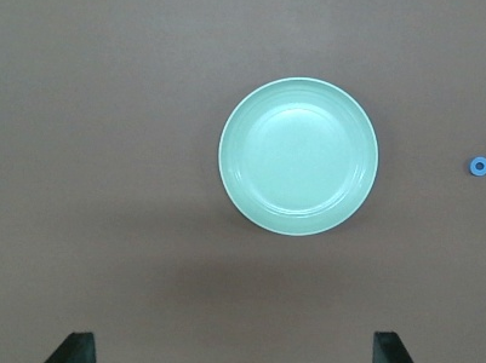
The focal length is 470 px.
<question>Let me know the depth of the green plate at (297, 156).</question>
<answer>It's 60.3cm away.</answer>
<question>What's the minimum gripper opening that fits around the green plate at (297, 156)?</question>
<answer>The green plate at (297, 156): about 19.7cm.</answer>
